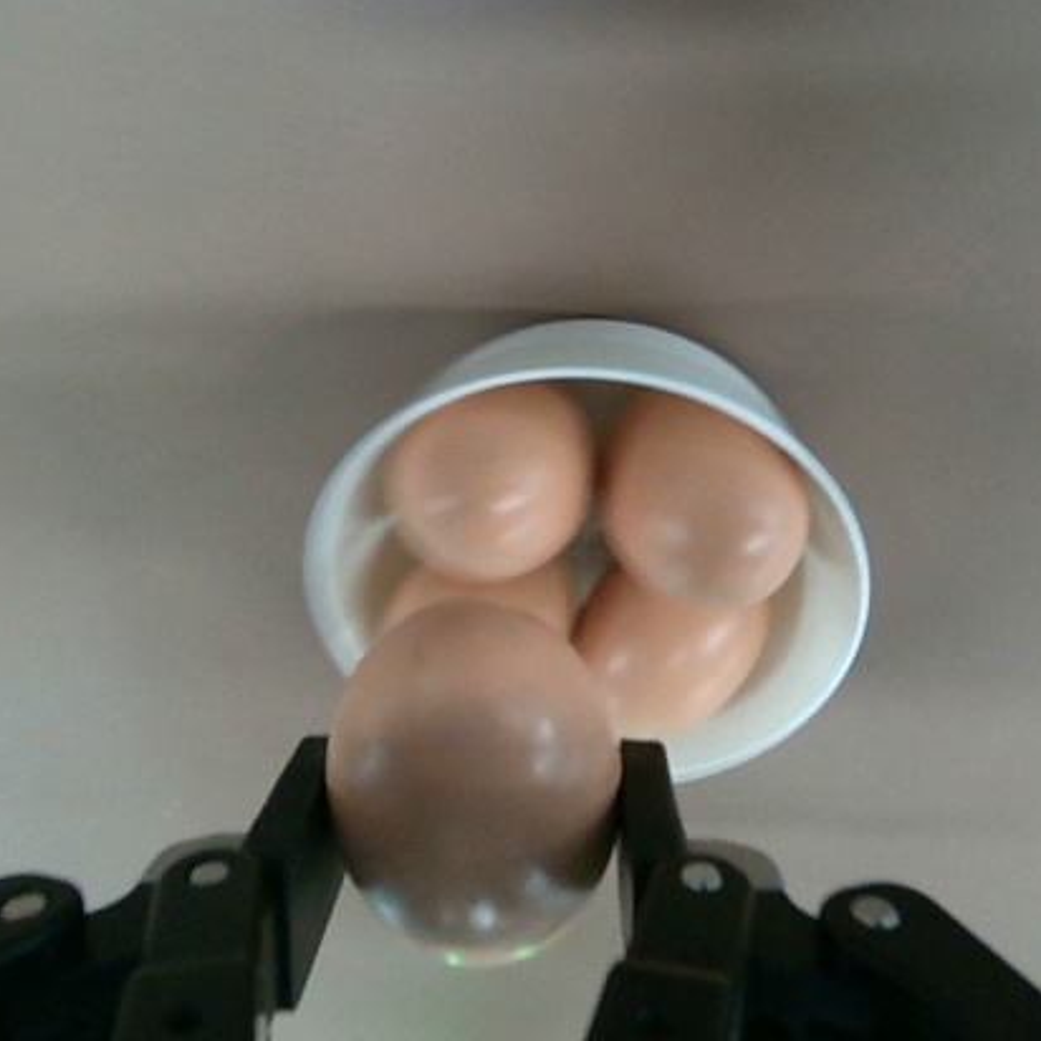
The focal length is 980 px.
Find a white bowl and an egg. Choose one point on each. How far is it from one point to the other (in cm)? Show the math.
White bowl: pixel (605, 360), depth ≈ 19.3 cm
Egg: pixel (471, 749), depth ≈ 13.7 cm
Difference in the image plane ≈ 6.3 cm
Depth difference = 19.3 − 13.7 = 5.6 cm
Distance = √(difference in the image plane² + depth difference²) = √(6.3² + 5.6²) = 8.4 cm
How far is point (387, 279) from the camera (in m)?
0.227
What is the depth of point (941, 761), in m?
0.300
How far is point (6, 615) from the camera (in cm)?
29.9
